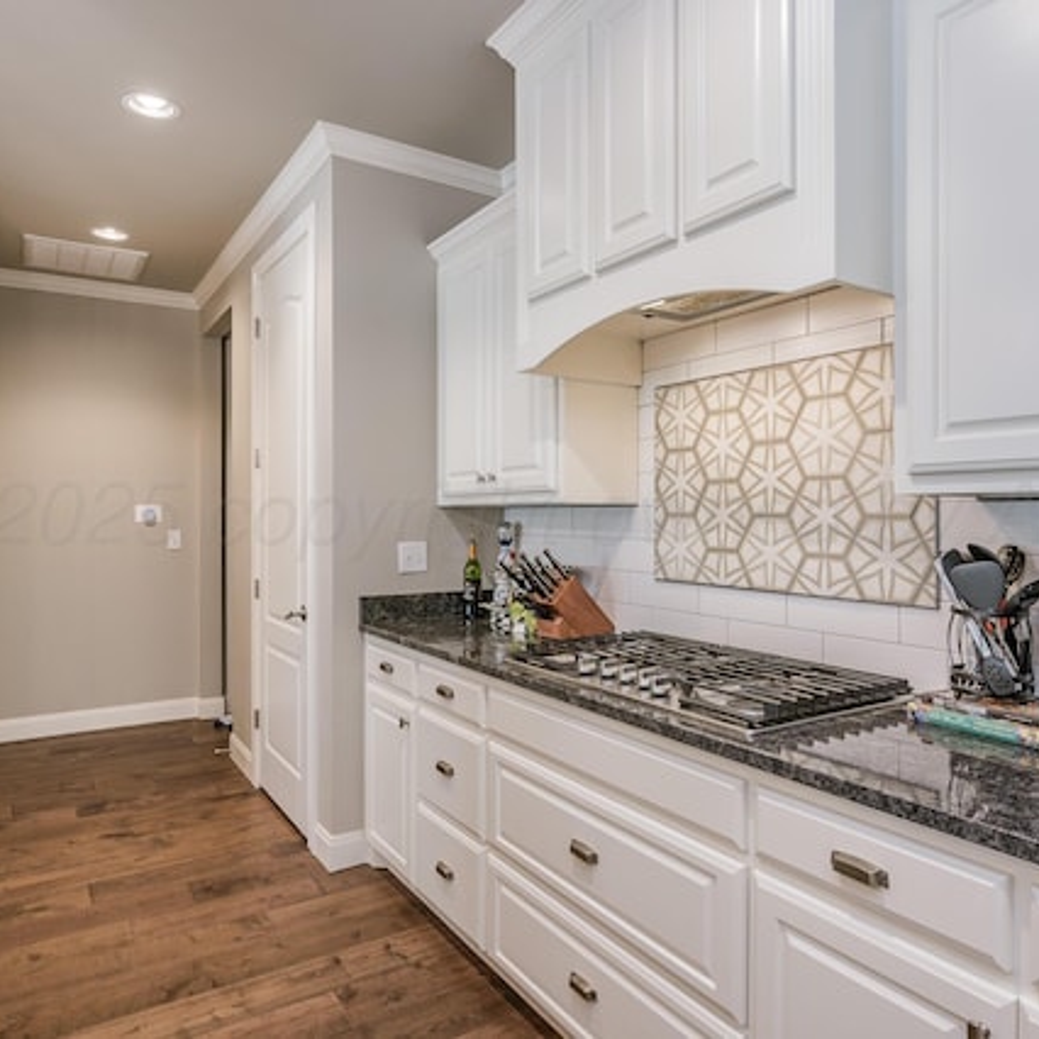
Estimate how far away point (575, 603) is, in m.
2.65
